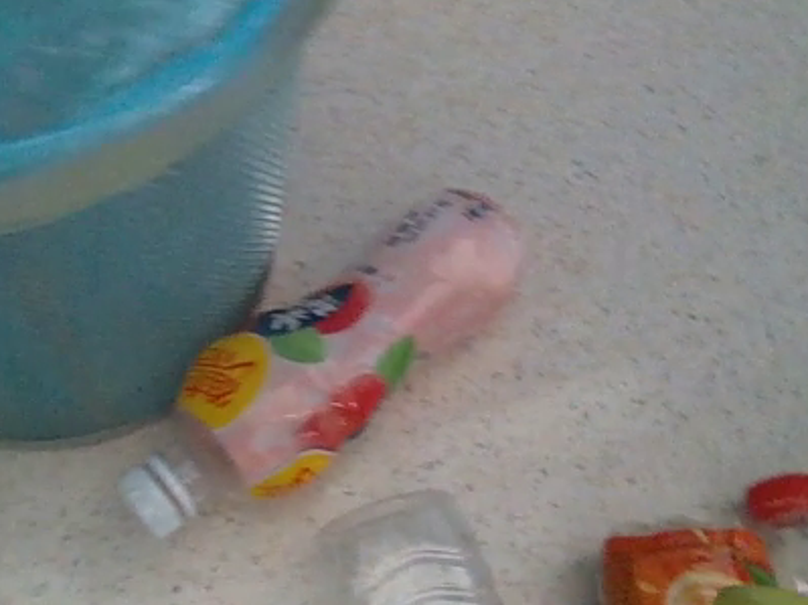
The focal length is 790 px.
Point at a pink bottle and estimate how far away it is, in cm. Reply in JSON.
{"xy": [278, 393], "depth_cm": 30.2}
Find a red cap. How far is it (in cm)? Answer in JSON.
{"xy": [782, 500], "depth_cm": 32.9}
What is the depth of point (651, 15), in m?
0.495
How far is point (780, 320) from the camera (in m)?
0.401
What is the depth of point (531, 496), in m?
0.355
